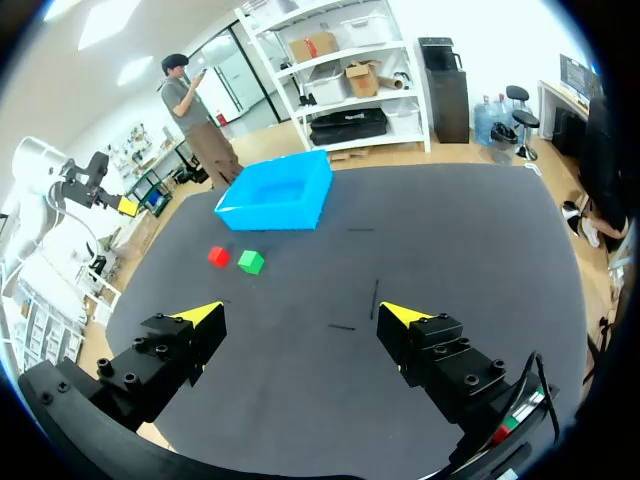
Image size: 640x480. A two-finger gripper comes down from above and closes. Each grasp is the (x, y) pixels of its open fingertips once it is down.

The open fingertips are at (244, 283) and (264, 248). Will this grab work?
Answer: Yes

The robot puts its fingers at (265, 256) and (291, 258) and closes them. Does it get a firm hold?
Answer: No

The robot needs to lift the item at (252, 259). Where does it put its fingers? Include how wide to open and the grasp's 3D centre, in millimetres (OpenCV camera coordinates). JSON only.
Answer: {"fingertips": [[237, 272], [272, 257]], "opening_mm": 76, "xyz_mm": [-99, 59, 374]}

